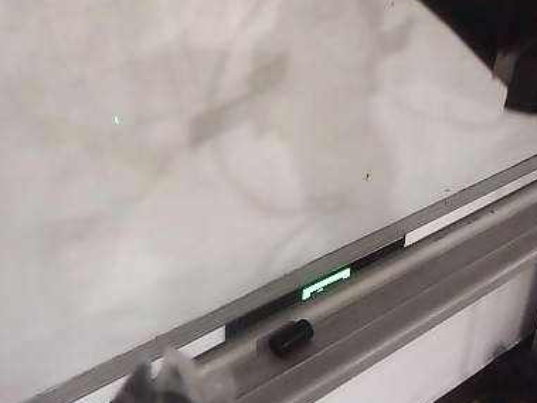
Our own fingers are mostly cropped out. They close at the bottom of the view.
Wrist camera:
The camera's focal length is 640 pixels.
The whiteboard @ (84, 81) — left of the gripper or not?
Yes
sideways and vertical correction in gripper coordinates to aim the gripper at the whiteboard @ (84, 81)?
Left by 2.3 inches, down by 2.2 inches
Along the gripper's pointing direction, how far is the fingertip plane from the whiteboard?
8.8 inches
